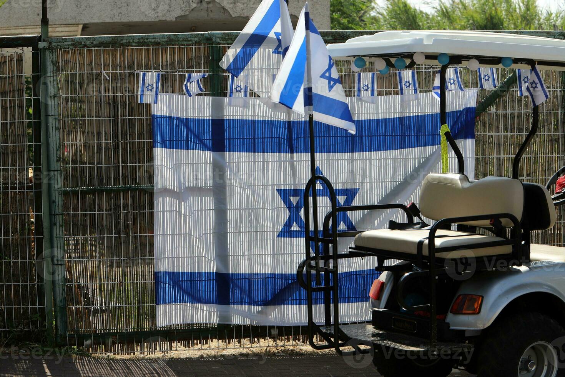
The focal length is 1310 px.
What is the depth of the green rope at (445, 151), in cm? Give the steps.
Opposite edges: (444, 124), (444, 173)
Actual size ≈ 35.4 cm
Apparent size = 173 - 124 = 49 px
Distance = focal length · actual size / apparent size = 1310 · 35.4 / 49 = 946.4 cm
